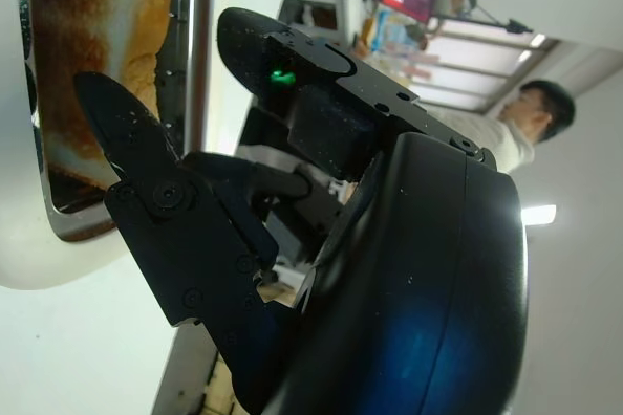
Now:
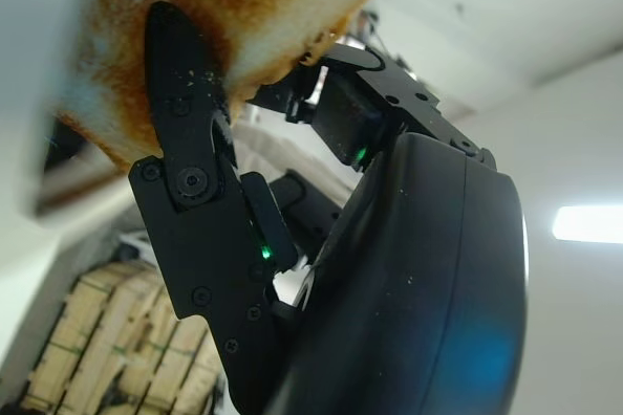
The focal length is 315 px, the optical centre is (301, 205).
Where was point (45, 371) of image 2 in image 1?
[216, 385]
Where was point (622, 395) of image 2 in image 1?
out of view
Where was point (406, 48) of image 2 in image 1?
[519, 12]
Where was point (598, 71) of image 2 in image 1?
out of view
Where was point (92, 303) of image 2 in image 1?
hidden
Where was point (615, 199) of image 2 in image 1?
out of view
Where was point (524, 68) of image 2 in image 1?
out of view
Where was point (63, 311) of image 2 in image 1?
hidden
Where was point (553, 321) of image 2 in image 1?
out of view
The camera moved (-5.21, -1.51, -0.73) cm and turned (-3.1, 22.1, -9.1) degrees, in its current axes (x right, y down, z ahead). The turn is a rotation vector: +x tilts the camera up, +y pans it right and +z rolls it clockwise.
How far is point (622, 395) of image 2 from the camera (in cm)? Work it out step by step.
Same point in image 1: out of view, so can't triangulate
Depth by eye ≈ 125.0 cm
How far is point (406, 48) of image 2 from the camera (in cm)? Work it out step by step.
Same point in image 1: (519, 12)
Lens distortion: small
Without the rotation = (519, 12) rotated by (3.1, -22.1, 9.1) degrees = (399, 47)
Disparity in x = 399 - 406 = -7 px, too small to triangulate
Depth by eye ≈ 324.8 cm
